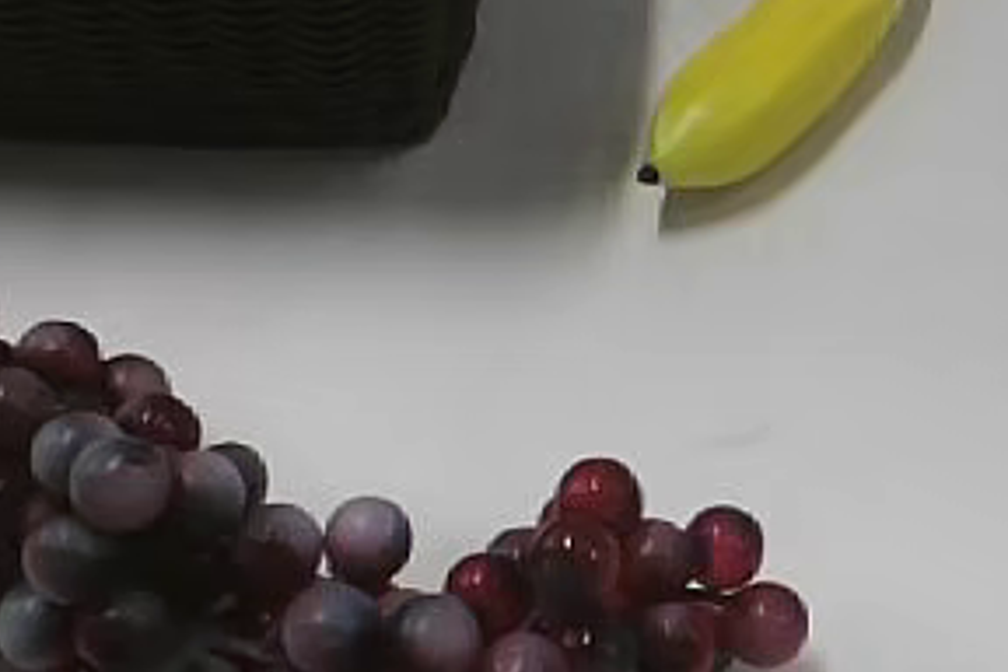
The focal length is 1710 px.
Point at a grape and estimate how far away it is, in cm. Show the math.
Location: (124, 477)
Edges: (71, 484), (173, 484)
Apparent span = 173 − 71 = 102 px
Physical span ≈ 1.9 cm
Distance from the camera = focal length × physical span ÷ apparent span = 1710 × 1.9 ÷ 102 = 31.9 cm
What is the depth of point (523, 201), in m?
0.466
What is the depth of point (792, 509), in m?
0.405
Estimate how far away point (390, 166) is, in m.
0.475
